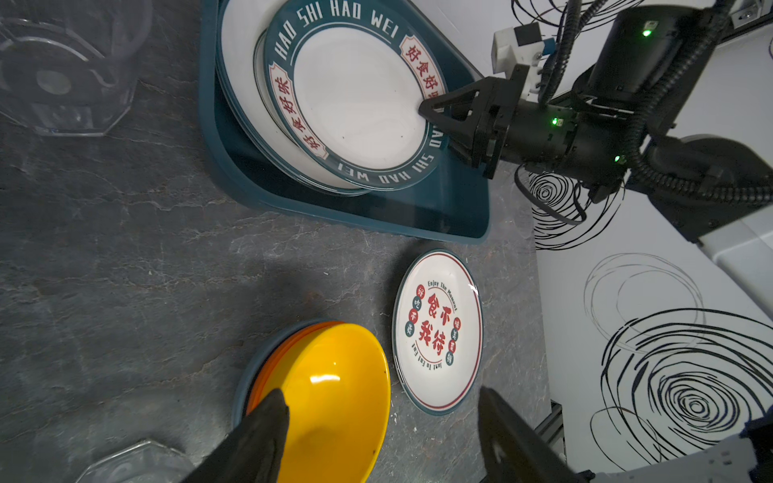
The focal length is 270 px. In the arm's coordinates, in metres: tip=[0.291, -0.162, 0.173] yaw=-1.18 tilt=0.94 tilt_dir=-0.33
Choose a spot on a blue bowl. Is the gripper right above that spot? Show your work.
Blue bowl: at (238, 391)
Going straight down, the gripper lands at: (237, 344)
Error right in the image ≈ -0.006 m
Error up in the image ≈ -0.023 m
Image right, in the arm's axes = (cos(yaw), sin(yaw)) = (cos(-1.18), sin(-1.18)) = (0.381, -0.925)
Image up, in the arm's axes = (-sin(yaw), cos(yaw)) = (0.925, 0.381)
Move = error right * image right + error up * image up = -0.006 * (0.381, -0.925) + (-0.023) * (0.925, 0.381) = (-0.024, -0.003) m
New position = tip + move = (0.291, -0.162) + (-0.024, -0.003) = (0.267, -0.165) m
Distance to move = sqrt((-0.024)^2 + (-0.003)^2) = 0.024 m
Lined up (within 0.02 m)? 0.024 >= 0.02, so no
